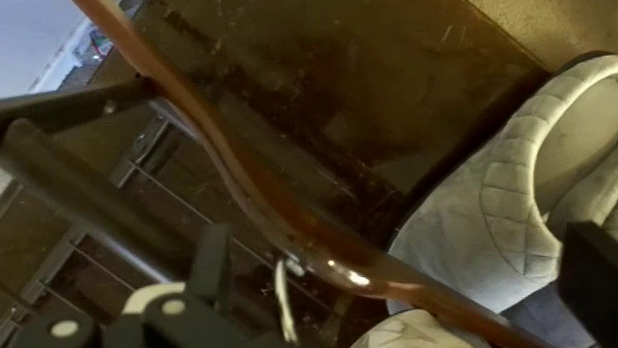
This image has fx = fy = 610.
1. does the surface at x=281, y=197 sit closer to the lens than the surface at x=269, y=21 does
Write 1 for yes and 0 for no.
1
2. Is it more than 61 mm from the camera to the surface at x=76, y=340? Write 1 for yes and 0 for no.
1
3. From this vantage point, how far off is the surface at x=373, y=322?
527 mm
